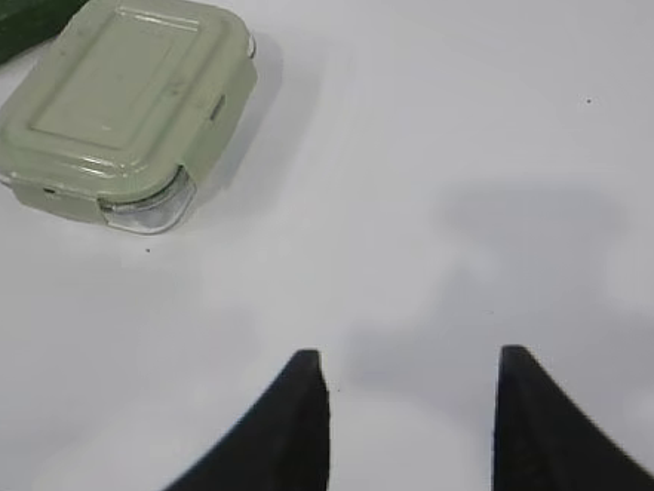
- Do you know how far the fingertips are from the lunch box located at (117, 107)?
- Looks like 304 mm.
